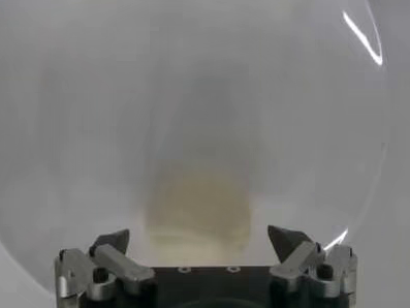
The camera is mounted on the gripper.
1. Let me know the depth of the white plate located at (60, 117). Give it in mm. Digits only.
223
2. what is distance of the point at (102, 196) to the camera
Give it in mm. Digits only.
242
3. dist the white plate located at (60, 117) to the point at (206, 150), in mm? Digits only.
108
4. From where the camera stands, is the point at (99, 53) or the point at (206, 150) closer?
point at (99, 53)
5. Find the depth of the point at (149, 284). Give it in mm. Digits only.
150
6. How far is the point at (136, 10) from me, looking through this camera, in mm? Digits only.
233
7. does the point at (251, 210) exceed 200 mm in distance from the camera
yes
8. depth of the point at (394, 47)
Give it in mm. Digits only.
315
